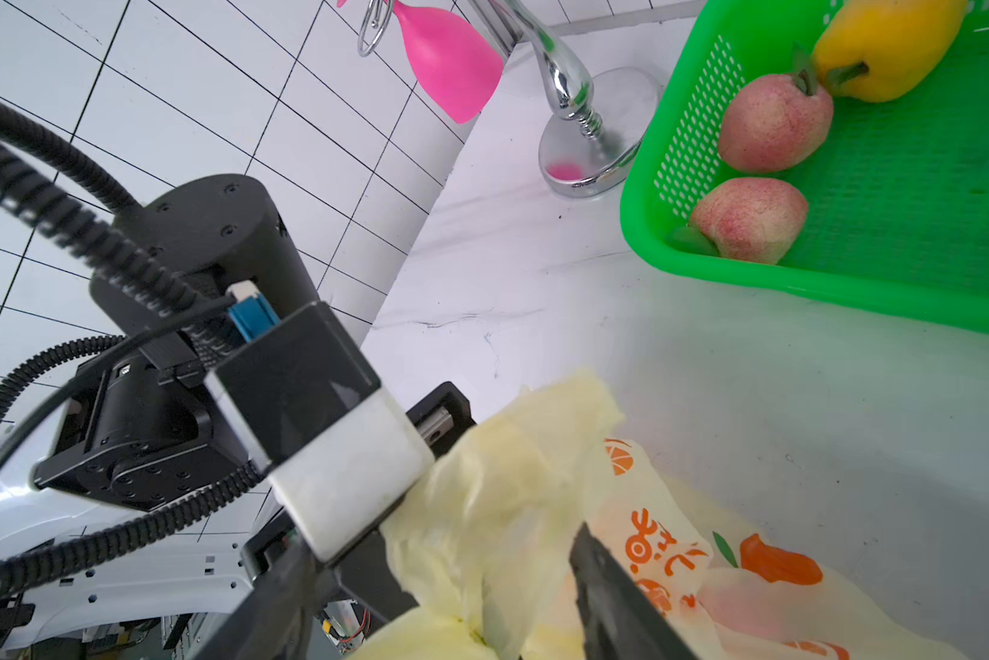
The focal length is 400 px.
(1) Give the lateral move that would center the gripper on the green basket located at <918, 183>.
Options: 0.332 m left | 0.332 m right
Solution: 0.332 m right
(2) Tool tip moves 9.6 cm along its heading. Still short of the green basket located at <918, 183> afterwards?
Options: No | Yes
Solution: Yes
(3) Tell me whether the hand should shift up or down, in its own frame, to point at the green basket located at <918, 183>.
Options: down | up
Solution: up
